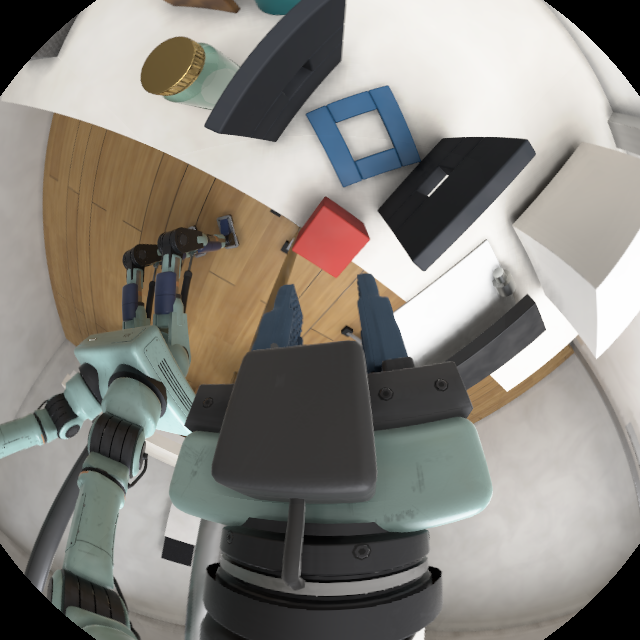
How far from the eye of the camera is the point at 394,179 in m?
0.234

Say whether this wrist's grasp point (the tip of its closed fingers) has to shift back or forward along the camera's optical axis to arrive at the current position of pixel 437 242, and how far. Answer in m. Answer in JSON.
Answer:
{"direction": "back", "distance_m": 0.022}

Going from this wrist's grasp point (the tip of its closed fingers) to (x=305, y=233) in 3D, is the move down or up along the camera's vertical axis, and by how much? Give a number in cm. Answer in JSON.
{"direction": "up", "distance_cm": 7.2}

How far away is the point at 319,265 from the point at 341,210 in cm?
6.8

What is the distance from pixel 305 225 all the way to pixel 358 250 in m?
0.069

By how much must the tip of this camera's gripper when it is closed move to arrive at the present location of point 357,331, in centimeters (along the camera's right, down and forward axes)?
(20.8, 8.1, 116.9)

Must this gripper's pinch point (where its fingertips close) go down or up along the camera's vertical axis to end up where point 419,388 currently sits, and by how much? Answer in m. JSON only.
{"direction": "down", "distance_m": 0.037}

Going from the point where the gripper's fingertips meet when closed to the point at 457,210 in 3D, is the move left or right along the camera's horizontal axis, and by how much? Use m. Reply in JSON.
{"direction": "right", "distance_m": 0.083}

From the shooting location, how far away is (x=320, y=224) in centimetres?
22.1

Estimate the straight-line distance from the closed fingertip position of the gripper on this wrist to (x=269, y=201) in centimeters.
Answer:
18.0

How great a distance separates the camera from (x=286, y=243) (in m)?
0.982

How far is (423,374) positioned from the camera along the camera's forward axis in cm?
6.8

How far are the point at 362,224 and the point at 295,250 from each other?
0.088 metres

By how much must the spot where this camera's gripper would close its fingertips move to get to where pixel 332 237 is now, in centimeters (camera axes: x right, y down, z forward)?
(0.7, -6.8, 7.2)

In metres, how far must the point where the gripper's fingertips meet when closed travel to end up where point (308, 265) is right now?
0.955

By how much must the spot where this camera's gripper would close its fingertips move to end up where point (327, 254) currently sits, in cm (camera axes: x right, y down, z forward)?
(0.2, -5.3, 8.4)

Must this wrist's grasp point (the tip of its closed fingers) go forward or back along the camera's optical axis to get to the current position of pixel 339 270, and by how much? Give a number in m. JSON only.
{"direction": "forward", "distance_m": 0.096}

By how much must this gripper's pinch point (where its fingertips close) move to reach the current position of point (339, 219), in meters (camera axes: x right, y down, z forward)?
(0.013, -0.083, 0.059)

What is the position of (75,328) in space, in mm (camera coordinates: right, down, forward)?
(-2629, 91, 1545)

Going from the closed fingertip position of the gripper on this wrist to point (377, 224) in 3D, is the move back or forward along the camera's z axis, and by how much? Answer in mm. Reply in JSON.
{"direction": "forward", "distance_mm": 116}
